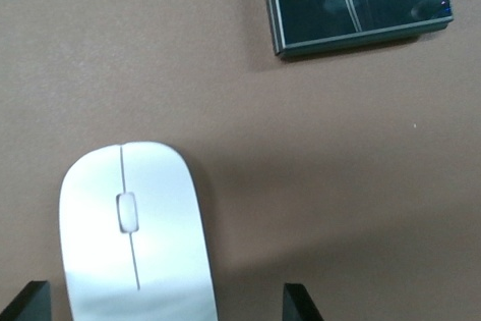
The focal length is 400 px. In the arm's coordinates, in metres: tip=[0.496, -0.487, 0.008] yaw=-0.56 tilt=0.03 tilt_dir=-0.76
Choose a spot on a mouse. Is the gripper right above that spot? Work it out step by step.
Mouse: at (138, 275)
Spot straight below the gripper: (167, 292)
Gap right in the picture ≈ -0.010 m
Gap up in the picture ≈ 0.010 m
Picture right, in the arm's axes = (cos(yaw), sin(yaw)) = (cos(-0.56), sin(-0.56)) = (0.847, -0.531)
Picture up, in the arm's axes = (-sin(yaw), cos(yaw)) = (0.531, 0.847)
Move = gap right × picture right + gap up × picture up = -0.010 × (0.847, -0.531) + 0.010 × (0.531, 0.847) = (-0.003, 0.014) m
Goal = tip + move = (0.496, -0.487) + (-0.003, 0.014) = (0.493, -0.473) m
Length of the move = √((-0.003)² + 0.014²) = 0.014 m
Lined up (within 0.02 m)? 0.014 < 0.02, so yes
